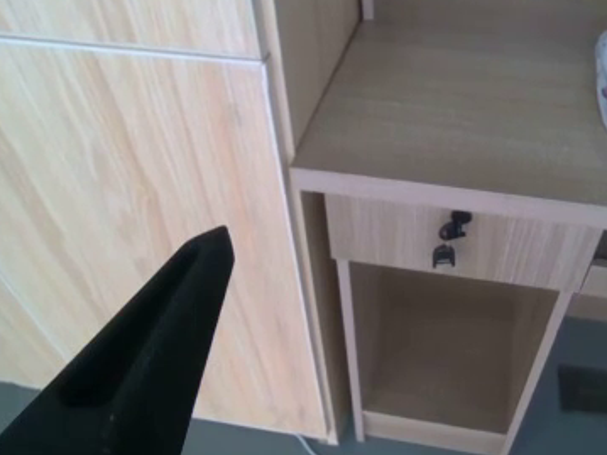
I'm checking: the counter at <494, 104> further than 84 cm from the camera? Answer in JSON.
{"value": false}

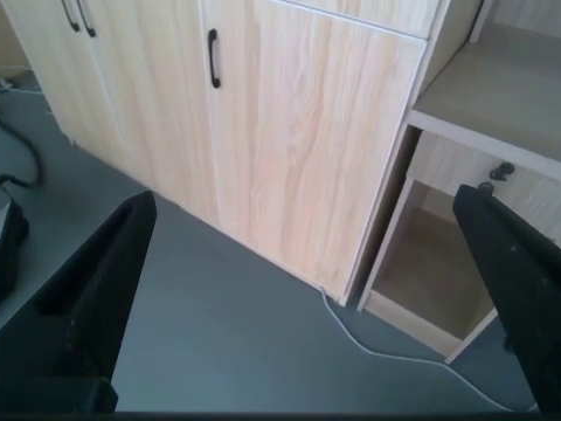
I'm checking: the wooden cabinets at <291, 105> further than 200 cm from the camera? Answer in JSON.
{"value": false}

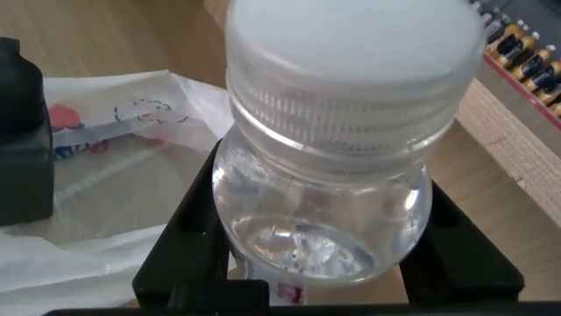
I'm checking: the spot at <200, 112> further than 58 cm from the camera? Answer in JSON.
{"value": false}

